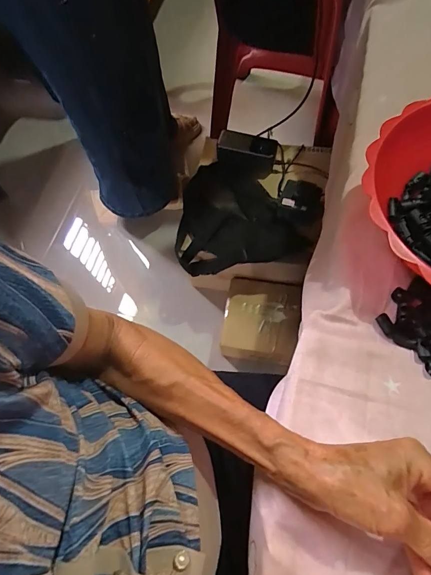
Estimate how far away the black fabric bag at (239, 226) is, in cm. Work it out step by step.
Opposite edges: (180, 219), (320, 218)
Real size: about 30.3 cm
Size in pixels = sqrt((320 - 180)^2 + (219 - 218)^2) = 140 px
Focal length: about 360 px
Distance = focal length * real size / size in pixels = 360 * 30.3 / 140 = 77.9 cm
